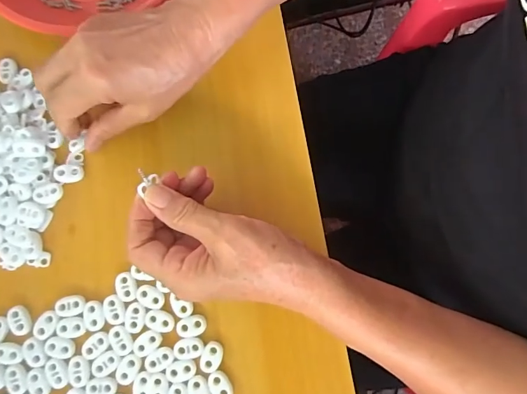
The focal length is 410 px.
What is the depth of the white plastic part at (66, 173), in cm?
33.3
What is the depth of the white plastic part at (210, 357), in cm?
30.9
